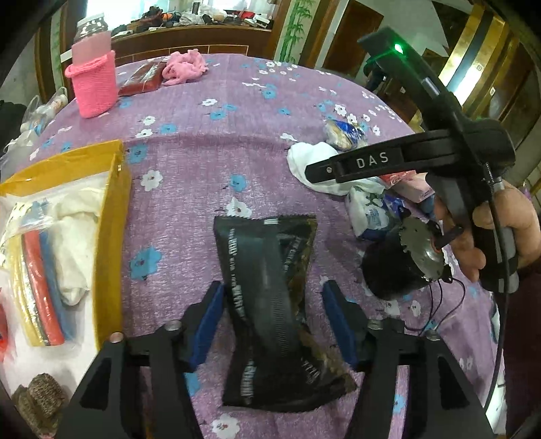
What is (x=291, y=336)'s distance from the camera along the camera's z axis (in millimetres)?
97

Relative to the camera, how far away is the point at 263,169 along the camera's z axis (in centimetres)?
19.9

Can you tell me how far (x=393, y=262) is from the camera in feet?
0.440

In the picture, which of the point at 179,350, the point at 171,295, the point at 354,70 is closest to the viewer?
the point at 179,350

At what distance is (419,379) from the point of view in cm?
4.8

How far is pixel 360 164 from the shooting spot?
4.48 inches

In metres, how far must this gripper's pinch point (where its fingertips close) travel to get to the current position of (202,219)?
0.075

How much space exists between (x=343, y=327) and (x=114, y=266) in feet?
0.458

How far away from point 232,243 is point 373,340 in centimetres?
8.6

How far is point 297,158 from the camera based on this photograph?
0.653 ft

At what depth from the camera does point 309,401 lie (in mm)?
82

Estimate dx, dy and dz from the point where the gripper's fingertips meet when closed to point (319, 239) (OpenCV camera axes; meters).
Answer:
(0.038, -0.028, 0.042)

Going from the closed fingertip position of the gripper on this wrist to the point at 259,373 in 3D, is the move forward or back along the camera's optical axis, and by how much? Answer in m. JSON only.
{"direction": "back", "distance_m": 0.042}

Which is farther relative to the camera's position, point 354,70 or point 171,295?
point 354,70

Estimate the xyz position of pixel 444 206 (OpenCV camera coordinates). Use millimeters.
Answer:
(121, -17, 111)

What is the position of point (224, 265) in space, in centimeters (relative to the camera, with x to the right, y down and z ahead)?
(-2.8, 1.9, 11.6)

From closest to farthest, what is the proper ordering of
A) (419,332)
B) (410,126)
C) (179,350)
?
1. (179,350)
2. (419,332)
3. (410,126)

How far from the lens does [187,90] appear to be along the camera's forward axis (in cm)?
26.5

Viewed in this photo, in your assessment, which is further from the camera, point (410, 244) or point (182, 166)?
point (182, 166)

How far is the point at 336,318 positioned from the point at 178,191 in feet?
0.508

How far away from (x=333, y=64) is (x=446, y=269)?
482.2cm

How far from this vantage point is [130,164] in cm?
16.7

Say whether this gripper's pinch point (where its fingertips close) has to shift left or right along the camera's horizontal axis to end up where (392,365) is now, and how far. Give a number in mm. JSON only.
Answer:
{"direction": "right", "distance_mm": 41}

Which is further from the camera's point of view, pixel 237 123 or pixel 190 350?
pixel 237 123

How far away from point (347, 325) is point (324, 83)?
1.809ft

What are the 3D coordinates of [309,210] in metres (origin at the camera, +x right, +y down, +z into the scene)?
(0.031, -0.018, 0.186)

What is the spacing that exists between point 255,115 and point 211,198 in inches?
6.15
